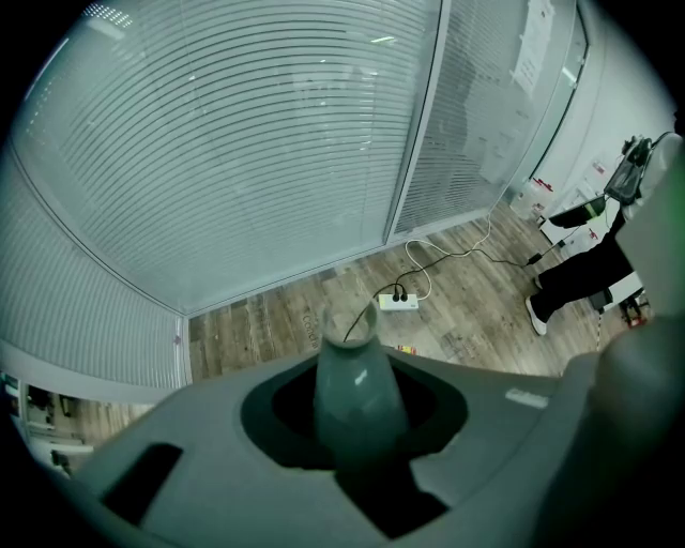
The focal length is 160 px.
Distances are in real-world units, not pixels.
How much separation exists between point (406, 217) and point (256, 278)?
915 millimetres

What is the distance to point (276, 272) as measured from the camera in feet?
2.72

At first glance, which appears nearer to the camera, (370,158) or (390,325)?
(370,158)

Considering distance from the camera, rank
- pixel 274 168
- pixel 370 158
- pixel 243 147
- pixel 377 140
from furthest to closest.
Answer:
1. pixel 370 158
2. pixel 377 140
3. pixel 274 168
4. pixel 243 147

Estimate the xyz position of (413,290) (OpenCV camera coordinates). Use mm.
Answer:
(389, 102, 868)

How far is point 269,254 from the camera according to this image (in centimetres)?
70.2

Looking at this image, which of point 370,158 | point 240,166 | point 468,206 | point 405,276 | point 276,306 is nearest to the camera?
point 240,166

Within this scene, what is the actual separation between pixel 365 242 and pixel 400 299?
386mm

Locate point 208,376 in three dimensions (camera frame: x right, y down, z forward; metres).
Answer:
(-0.683, 0.521, 0.581)

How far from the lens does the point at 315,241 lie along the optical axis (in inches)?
30.19

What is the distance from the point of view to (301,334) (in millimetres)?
733

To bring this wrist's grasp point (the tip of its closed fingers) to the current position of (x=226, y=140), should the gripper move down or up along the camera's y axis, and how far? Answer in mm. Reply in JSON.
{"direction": "up", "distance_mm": 400}

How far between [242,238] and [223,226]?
92 mm

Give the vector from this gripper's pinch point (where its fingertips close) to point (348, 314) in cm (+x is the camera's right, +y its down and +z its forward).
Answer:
(1.1, 15.6, 68.4)

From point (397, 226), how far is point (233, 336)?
1.10 metres

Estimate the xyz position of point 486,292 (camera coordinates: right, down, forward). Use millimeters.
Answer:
(929, 133, 857)

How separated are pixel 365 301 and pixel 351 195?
0.52 m

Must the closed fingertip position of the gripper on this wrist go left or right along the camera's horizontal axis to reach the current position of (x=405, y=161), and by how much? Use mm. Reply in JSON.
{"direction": "right", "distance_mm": 240}

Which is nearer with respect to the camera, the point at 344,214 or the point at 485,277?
the point at 344,214

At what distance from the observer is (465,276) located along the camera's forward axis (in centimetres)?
92.1

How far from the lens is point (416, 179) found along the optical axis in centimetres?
68.1

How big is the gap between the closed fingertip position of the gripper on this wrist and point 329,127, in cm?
55.7

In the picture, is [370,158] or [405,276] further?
[405,276]

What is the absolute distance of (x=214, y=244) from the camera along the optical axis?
52.8 centimetres

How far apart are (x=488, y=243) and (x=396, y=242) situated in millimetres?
890

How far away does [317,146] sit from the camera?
1.375ft

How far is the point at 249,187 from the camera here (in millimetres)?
436
